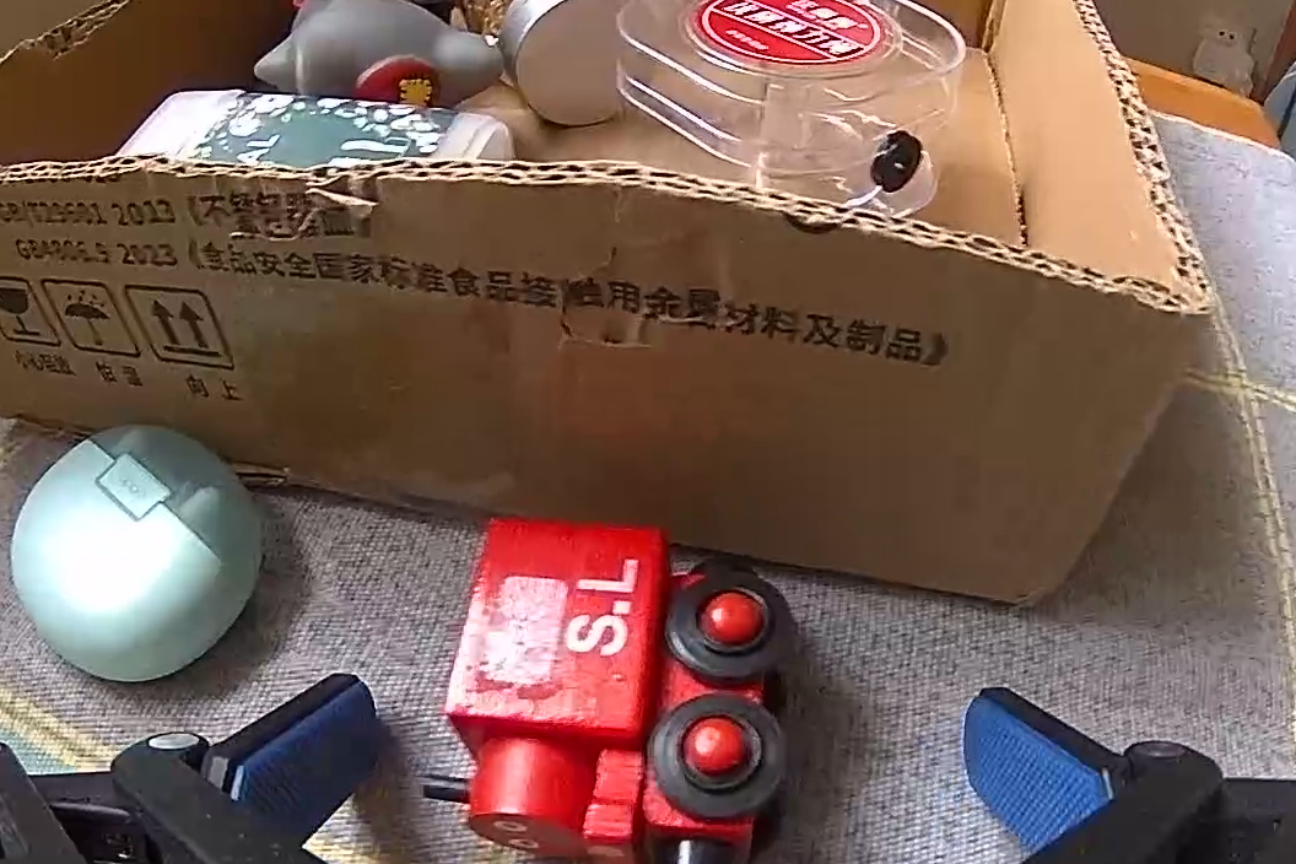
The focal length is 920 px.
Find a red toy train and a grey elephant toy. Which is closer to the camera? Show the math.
Red toy train: pixel (613, 686), depth ≈ 12.6 cm
Grey elephant toy: pixel (360, 38), depth ≈ 18.9 cm
Comparison: 12.6 < 18.9
Closer to the camera: red toy train
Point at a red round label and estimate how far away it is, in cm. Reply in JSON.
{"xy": [803, 27], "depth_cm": 19.4}
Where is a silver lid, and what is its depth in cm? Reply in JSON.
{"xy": [557, 32], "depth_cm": 21.2}
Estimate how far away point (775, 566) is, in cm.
17.0
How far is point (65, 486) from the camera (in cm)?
15.4
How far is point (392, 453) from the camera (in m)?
0.162
